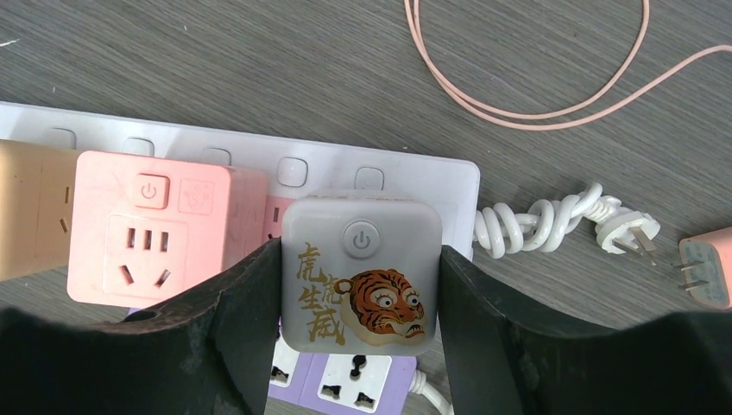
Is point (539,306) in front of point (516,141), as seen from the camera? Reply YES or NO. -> YES.
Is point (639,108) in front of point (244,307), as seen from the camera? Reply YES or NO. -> NO.
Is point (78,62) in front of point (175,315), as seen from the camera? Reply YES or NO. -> NO.
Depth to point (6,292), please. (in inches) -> 9in.
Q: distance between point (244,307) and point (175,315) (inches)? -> 1in.
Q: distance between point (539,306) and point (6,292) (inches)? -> 12in.
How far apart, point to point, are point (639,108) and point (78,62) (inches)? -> 14in.
